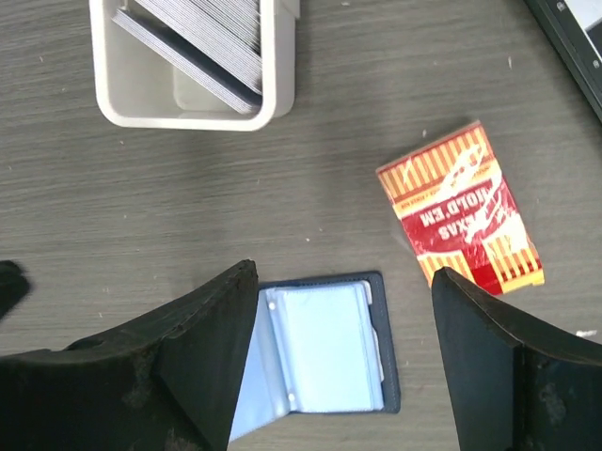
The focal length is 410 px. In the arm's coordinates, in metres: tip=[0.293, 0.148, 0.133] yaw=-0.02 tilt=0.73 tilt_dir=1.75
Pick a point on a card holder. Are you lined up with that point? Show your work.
Card holder: at (321, 366)
Going straight down, the gripper lands at: (380, 221)
Gap right in the picture ≈ -0.040 m
Gap up in the picture ≈ -0.104 m
Picture right, in the arm's axes = (cos(yaw), sin(yaw)) = (cos(-0.02), sin(-0.02)) = (1.000, -0.020)
Picture up, in the arm's axes = (-sin(yaw), cos(yaw)) = (0.020, 1.000)
Move = gap right * picture right + gap up * picture up = -0.040 * (1.000, -0.020) + (-0.104) * (0.020, 1.000) = (-0.042, -0.103) m
New position = tip + move = (0.293, 0.148) + (-0.042, -0.103) = (0.251, 0.045) m
Distance to move = sqrt((-0.042)^2 + (-0.103)^2) = 0.111 m
Lined up (within 0.02 m)? 0.111 >= 0.02, so no
